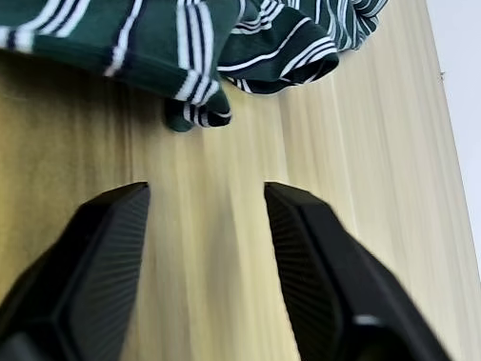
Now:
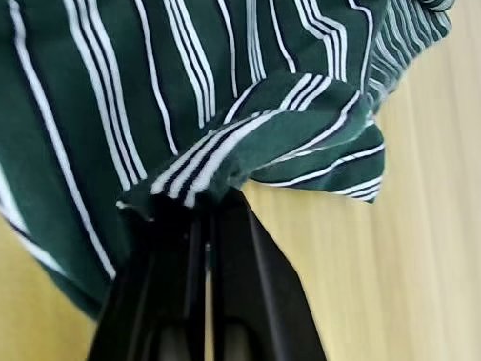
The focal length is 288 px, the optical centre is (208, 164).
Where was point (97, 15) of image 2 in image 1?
out of view
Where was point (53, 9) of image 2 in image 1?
out of view
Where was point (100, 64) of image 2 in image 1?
out of view
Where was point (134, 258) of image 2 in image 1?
on the gripper
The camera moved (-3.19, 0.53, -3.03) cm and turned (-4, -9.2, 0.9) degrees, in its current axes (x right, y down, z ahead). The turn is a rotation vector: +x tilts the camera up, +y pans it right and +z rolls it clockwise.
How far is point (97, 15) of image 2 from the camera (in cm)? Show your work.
Same point in image 1: out of view, so can't triangulate
Depth by eye: about 11.2 cm
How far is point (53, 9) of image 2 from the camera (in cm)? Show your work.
Same point in image 1: out of view, so can't triangulate
Depth by eye: about 10.3 cm
